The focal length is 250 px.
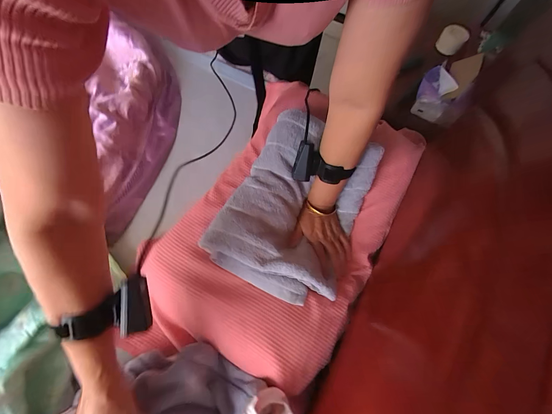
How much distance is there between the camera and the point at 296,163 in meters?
0.457

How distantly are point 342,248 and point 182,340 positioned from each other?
344 millimetres

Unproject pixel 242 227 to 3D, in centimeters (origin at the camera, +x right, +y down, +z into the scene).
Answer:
(-5.7, 3.5, 42.6)

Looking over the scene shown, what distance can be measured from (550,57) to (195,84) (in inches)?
29.48

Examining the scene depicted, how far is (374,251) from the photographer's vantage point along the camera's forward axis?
49.7 cm

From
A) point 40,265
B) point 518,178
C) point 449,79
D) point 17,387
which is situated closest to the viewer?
point 40,265

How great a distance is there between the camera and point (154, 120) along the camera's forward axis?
64.5 centimetres

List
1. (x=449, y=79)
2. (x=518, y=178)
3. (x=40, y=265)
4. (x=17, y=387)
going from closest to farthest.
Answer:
(x=40, y=265), (x=518, y=178), (x=17, y=387), (x=449, y=79)

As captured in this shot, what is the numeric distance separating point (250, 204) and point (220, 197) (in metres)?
0.078

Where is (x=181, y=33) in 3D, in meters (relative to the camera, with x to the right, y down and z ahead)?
(-0.086, -0.158, 0.228)

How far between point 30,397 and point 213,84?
786 millimetres

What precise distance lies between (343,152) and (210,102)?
50.5 centimetres

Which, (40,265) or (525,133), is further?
(525,133)

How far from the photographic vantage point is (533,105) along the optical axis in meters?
0.322

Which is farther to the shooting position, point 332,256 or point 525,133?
point 332,256

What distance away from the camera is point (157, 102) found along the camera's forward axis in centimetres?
65.9

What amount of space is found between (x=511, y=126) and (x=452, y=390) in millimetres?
336

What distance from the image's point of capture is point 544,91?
31.4 centimetres

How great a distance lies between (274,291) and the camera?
16.89 inches

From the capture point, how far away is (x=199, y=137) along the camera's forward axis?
70.9 cm

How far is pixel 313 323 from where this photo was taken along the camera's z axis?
0.413m

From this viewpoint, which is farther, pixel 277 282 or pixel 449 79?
pixel 449 79

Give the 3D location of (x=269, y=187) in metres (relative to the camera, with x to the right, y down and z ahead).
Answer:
(-0.013, -0.037, 0.470)
